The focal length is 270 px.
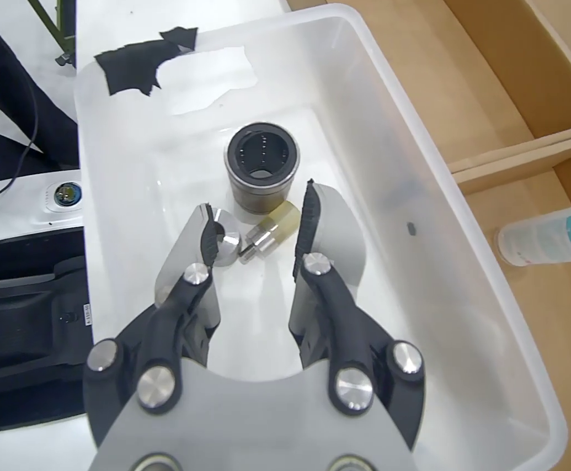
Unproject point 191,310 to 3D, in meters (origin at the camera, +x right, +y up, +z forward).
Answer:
(-0.028, -0.022, 0.079)

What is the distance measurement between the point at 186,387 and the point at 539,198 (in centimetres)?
34.6

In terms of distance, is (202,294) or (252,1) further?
(252,1)

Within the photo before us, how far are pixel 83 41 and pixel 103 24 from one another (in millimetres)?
33

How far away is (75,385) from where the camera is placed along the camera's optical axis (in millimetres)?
490

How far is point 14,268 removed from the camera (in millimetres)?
502

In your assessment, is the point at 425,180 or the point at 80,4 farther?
the point at 80,4

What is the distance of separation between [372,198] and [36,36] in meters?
1.537

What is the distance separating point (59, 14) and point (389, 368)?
132.1 centimetres

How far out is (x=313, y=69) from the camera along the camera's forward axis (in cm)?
20.4

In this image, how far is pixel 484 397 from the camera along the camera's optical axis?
0.172 metres

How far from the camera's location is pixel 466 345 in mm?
176

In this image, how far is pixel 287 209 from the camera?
0.214 m

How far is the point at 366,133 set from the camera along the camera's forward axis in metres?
0.208

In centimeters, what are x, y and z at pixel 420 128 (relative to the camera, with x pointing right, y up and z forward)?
(8.5, 6.7, 16.4)

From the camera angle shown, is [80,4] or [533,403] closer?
[533,403]

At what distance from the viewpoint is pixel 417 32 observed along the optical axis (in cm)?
28.7

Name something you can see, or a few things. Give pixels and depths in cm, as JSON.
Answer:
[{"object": "small cream-tipped steel fitting", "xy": [270, 233], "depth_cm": 21.1}, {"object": "dark cylindrical bearing", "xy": [262, 168], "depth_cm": 22.2}]
